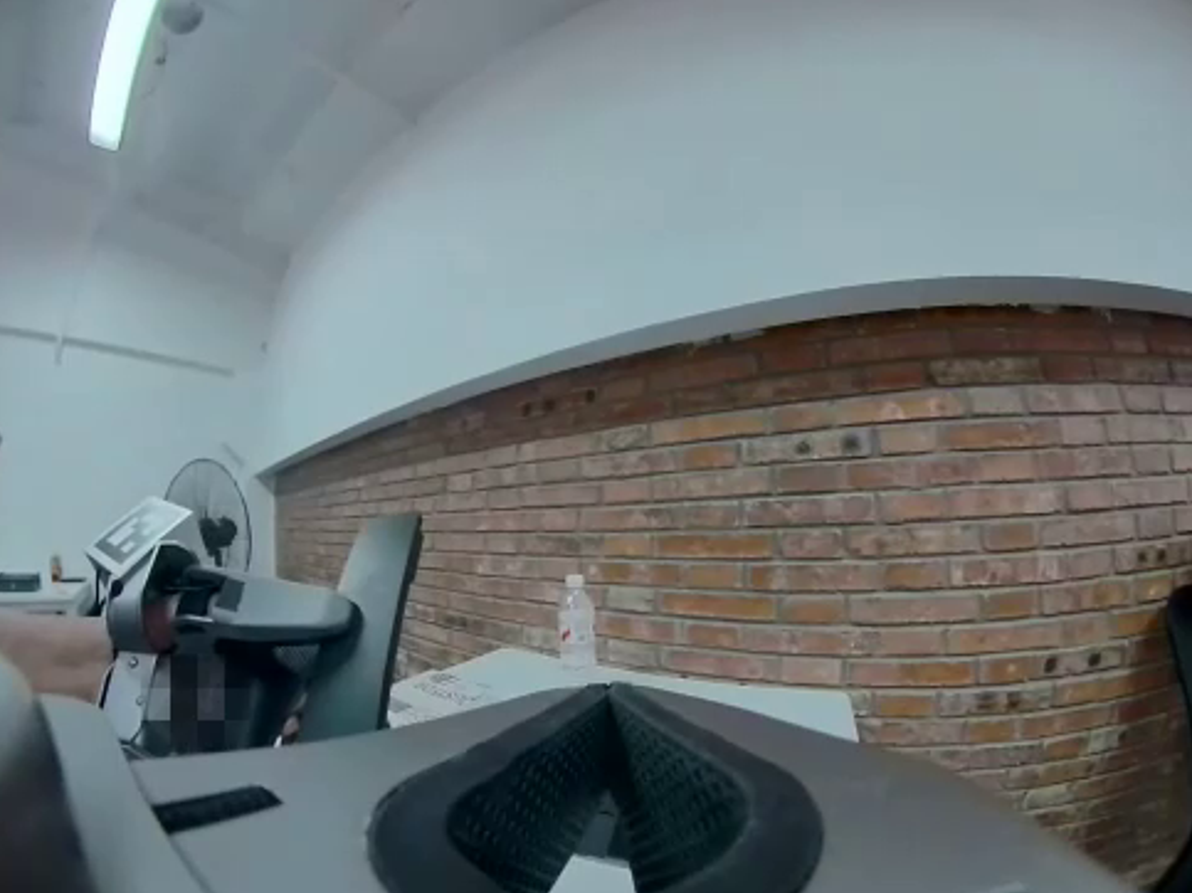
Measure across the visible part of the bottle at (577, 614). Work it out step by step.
Actual size ~ 17.3 cm
Endpoints: (577, 576), (577, 667)
Size in pixels = 667 - 576 = 91 px
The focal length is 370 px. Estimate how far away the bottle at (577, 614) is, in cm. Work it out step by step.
Distance = focal length * actual size / size in pixels = 370 * 17.3 / 91 = 70.3 cm
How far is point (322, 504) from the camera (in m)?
1.61
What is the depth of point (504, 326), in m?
0.82
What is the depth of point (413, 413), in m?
1.09
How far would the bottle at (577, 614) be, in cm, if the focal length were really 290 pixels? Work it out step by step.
Distance = focal length * actual size / size in pixels = 290 * 17.3 / 91 = 55.1 cm
